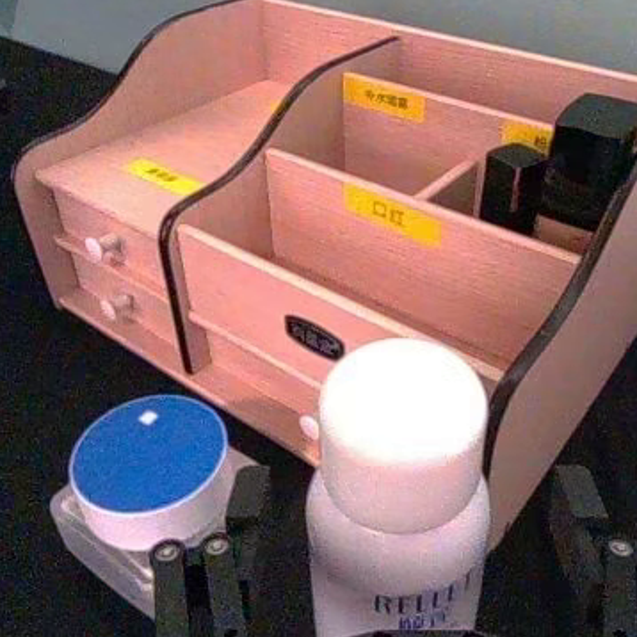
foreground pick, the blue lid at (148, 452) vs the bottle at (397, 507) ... bottle
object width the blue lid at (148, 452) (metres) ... 0.05
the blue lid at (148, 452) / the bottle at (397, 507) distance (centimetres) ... 13
